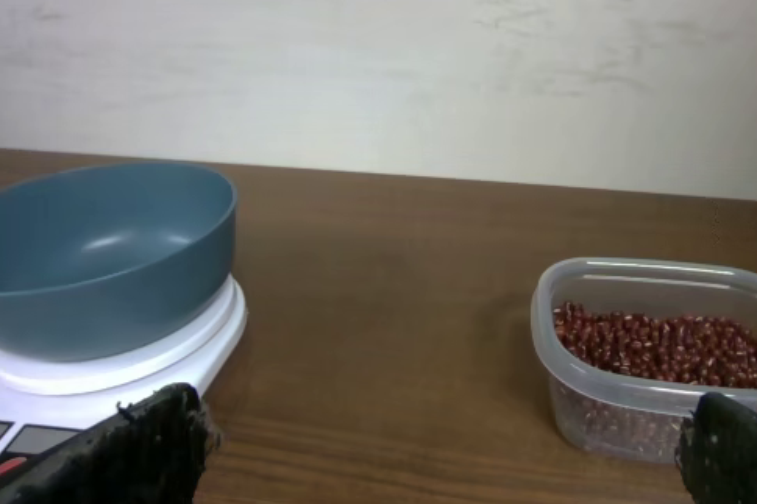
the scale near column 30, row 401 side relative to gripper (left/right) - Left.
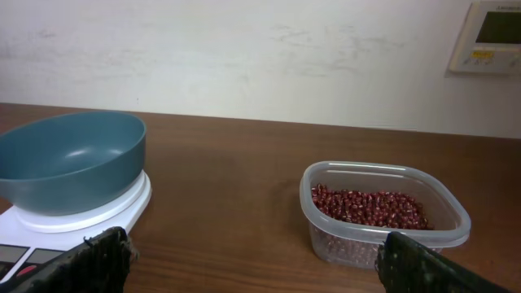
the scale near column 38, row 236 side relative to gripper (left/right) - Left.
